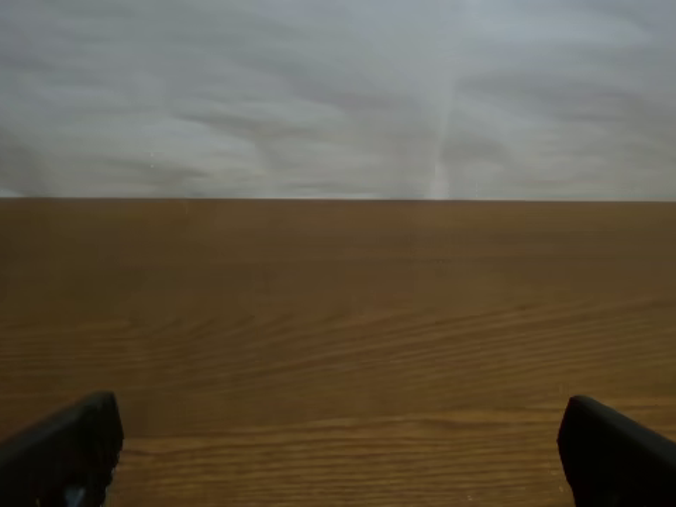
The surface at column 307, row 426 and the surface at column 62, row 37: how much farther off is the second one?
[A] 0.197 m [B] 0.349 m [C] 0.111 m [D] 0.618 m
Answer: [A] 0.197 m
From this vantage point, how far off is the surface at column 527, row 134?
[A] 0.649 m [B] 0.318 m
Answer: [A] 0.649 m
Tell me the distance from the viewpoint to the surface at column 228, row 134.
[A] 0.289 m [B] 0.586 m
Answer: [B] 0.586 m
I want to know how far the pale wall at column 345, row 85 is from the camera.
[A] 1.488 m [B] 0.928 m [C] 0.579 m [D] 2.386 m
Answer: [C] 0.579 m
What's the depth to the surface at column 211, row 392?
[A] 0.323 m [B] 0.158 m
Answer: [A] 0.323 m
